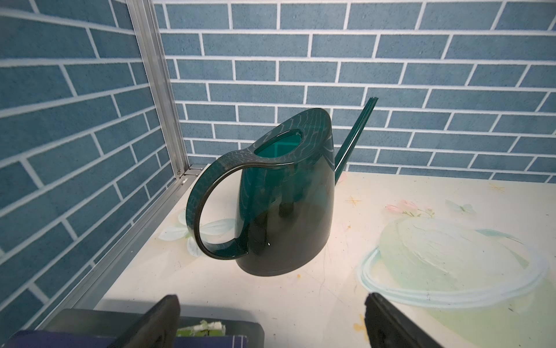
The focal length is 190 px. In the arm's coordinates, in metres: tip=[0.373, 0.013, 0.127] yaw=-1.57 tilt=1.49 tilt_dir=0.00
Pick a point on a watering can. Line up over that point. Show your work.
Watering can: at (290, 168)
Going straight down, the gripper lands: below the image
Error right in the image ≈ 0.018 m
Error up in the image ≈ 0.118 m
Image right, in the arm's axes = (cos(yaw), sin(yaw)) = (cos(-1.57), sin(-1.57)) = (0.001, -1.000)
Image up, in the arm's axes = (-sin(yaw), cos(yaw)) = (1.000, 0.001)
Move = error right * image right + error up * image up = 0.018 * (0.001, -1.000) + 0.118 * (1.000, 0.001) = (0.118, -0.018) m
Goal = tip + move = (0.373, 0.013) + (0.118, -0.018) = (0.491, -0.005) m
Distance to move = sqrt(0.118^2 + (-0.018)^2) = 0.119 m
Lined up to begin with (within 0.02 m)? 0.119 >= 0.02, so no
